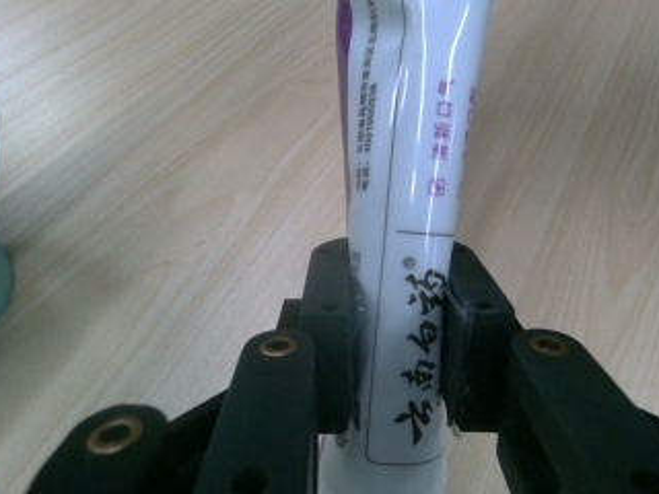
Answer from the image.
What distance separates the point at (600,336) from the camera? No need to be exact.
Looking through the camera, the point at (600,336) is about 7 in away.
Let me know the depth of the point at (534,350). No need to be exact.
The distance from the camera to the point at (534,350) is 3 in.
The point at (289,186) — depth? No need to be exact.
The point at (289,186) has a depth from the camera of 8 in.
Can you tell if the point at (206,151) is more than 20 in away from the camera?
Nope
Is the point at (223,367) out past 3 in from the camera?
Yep
